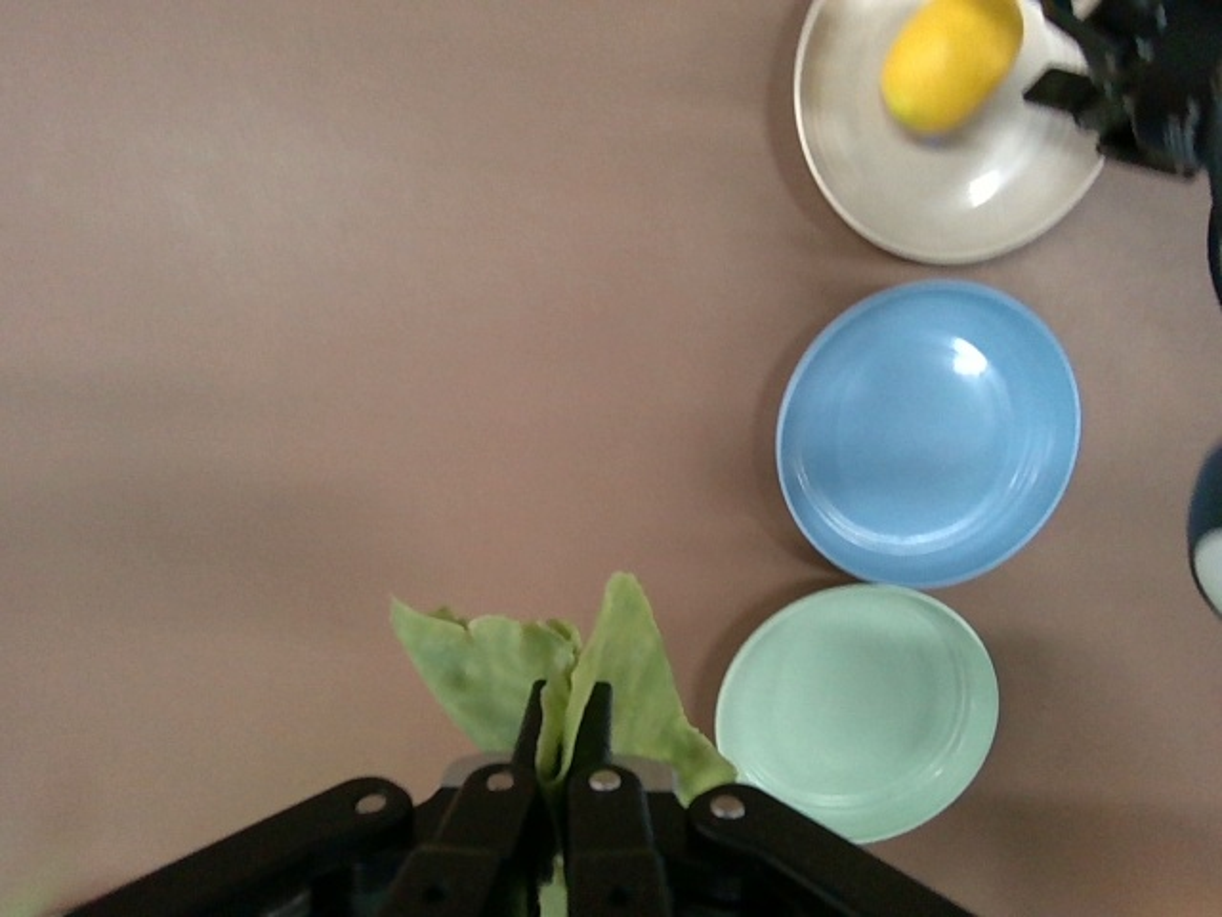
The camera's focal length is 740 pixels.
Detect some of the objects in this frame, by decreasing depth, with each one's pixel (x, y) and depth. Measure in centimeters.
light green plate: [865, 709]; 52.3 cm
blue plate: [928, 432]; 48.6 cm
white plate: [999, 182]; 45.1 cm
yellow lemon: [949, 56]; 39.0 cm

